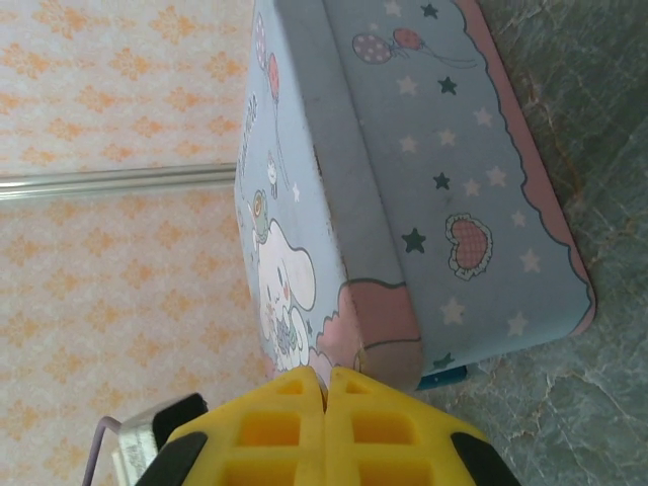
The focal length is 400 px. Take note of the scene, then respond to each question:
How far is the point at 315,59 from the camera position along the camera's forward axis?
111mm

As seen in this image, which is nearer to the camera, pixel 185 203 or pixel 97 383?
pixel 97 383

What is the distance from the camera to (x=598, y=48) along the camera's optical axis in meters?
0.102

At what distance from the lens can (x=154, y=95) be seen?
0.610m

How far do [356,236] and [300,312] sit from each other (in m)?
0.047

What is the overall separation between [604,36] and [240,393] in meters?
0.730

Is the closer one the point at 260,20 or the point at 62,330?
the point at 260,20

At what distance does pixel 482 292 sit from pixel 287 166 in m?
0.068

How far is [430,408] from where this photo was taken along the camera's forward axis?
7.2cm

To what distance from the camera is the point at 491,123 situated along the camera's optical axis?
0.383 feet

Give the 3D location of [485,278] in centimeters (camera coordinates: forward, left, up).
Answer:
(10.2, -4.1, -1.0)

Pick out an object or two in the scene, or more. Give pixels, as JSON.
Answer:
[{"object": "padlock", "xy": [446, 378]}]

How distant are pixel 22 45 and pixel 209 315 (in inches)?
19.20

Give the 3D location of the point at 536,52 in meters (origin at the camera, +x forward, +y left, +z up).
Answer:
(0.119, -0.063, 0.057)

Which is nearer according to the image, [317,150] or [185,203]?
[317,150]

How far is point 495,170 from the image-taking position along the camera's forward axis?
0.112m

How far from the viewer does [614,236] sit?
0.104 metres

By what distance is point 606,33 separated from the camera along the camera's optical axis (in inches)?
3.91
